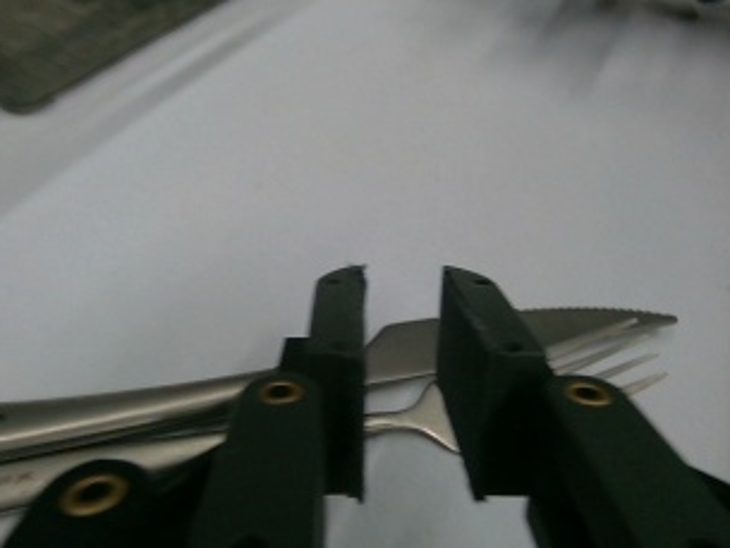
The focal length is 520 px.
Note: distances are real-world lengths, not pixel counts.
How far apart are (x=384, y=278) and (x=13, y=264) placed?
114 millimetres

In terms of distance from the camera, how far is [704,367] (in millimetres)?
169

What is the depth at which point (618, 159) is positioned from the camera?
0.234 m

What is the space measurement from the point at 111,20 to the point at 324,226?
124 millimetres

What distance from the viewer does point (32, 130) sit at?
0.621 ft

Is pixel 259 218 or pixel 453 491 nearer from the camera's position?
pixel 453 491

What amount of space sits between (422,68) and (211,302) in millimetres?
166

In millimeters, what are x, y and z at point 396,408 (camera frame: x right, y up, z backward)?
(9, -37, -144)

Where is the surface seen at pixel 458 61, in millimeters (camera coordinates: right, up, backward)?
(47, 109, -265)

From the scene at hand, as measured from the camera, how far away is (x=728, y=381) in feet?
0.547

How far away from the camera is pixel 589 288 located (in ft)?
0.601

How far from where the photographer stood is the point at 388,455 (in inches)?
5.31

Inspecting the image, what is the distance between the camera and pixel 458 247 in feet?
0.608

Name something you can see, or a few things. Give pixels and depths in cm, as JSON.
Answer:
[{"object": "knife", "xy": [147, 391], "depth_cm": 13.4}]

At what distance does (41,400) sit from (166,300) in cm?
4.2

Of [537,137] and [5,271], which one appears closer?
[5,271]

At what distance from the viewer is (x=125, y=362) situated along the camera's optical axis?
0.459 ft

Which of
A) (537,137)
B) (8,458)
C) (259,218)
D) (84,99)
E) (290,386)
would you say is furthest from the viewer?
(537,137)
